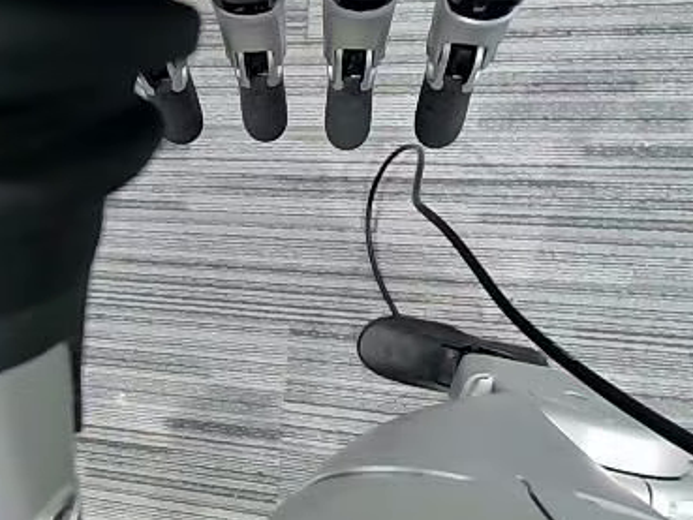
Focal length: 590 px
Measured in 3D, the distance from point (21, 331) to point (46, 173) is 1.9 cm.
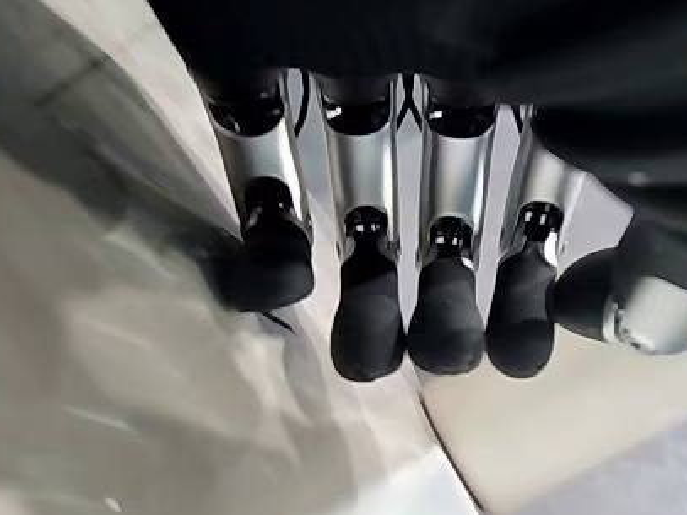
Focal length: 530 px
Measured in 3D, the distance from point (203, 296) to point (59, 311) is 4.7 cm.
